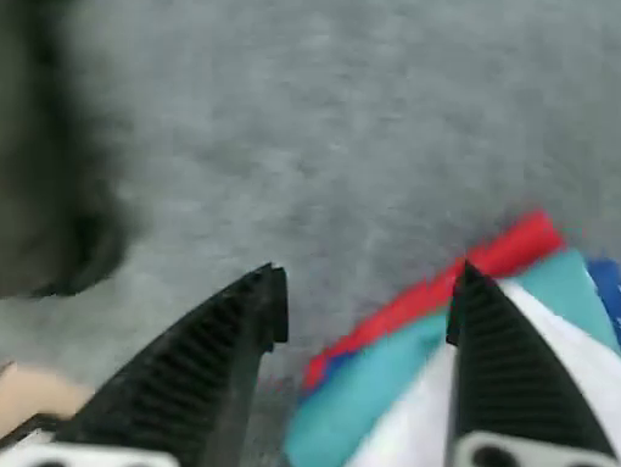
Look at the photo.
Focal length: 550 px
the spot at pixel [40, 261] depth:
20.3 cm
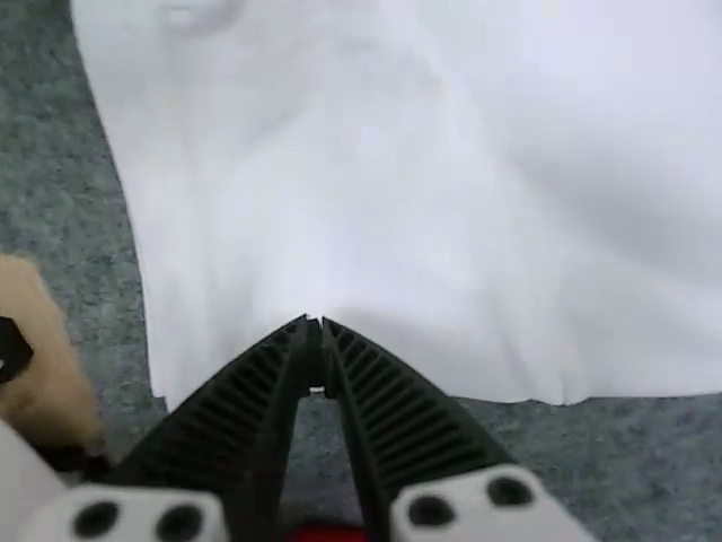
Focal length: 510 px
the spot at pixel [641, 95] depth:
12.1 cm
